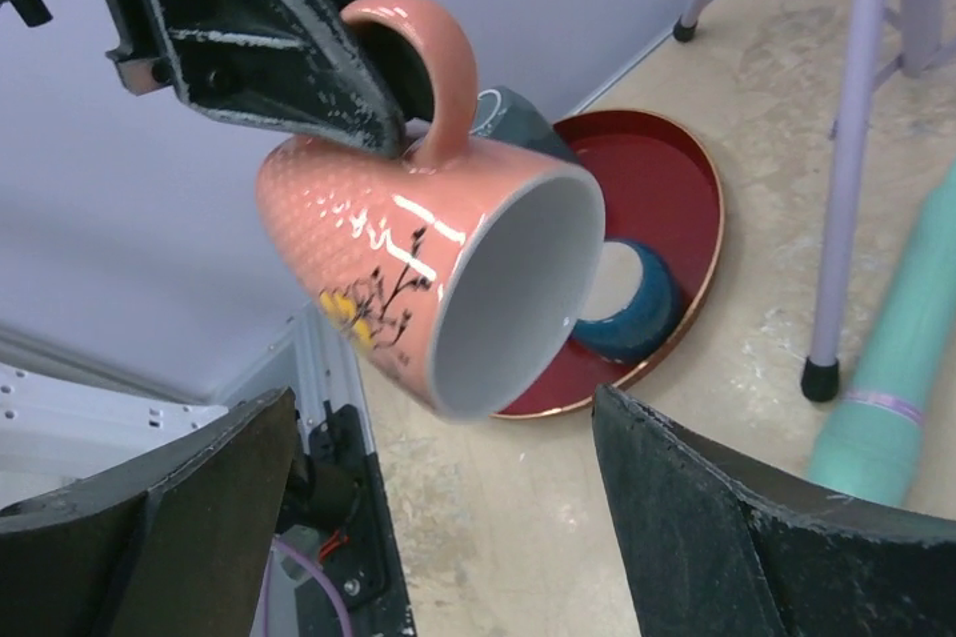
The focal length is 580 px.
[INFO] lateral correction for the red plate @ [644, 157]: 18 centimetres to the right.
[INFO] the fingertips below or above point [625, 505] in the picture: Above.
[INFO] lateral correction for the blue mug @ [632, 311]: 13 centimetres to the right.
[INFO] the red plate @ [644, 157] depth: 51 centimetres.
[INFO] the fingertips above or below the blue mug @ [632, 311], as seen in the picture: Below.
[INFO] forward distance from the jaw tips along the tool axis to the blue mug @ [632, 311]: 19 centimetres.
